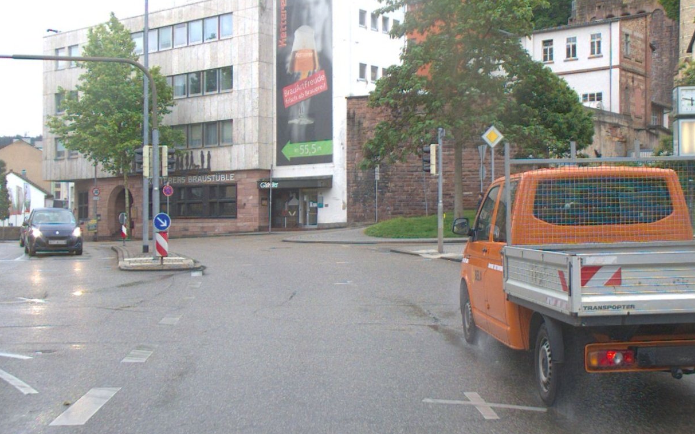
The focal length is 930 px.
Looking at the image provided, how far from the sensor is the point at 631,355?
243 inches

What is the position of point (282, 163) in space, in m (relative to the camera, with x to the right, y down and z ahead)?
(-4.13, -3.26, 58.95)

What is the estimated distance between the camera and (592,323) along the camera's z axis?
6.24 metres

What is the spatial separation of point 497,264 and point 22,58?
20.6 meters

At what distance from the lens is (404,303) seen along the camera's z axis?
15241 mm

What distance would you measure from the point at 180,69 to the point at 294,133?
1054 cm

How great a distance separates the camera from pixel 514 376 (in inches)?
336

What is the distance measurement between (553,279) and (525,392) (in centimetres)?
141

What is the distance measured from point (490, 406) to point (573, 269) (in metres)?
1.41

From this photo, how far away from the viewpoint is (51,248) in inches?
1247

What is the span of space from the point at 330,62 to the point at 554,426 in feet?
167

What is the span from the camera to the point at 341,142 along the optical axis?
55.8 meters

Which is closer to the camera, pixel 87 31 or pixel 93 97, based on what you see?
pixel 93 97

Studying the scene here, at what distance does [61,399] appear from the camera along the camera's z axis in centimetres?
775

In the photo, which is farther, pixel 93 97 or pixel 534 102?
pixel 93 97

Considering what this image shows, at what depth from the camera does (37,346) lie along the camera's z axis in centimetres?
1065

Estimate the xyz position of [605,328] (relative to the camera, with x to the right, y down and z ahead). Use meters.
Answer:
(1.68, 0.69, 5.97)

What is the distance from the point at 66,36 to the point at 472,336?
2696 inches

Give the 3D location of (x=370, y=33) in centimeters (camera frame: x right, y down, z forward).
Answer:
(146, -1079, 5690)

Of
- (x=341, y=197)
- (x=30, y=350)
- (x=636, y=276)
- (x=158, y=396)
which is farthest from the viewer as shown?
(x=341, y=197)

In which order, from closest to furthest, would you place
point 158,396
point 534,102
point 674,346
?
point 674,346, point 158,396, point 534,102

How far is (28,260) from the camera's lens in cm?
2874

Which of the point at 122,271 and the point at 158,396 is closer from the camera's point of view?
the point at 158,396
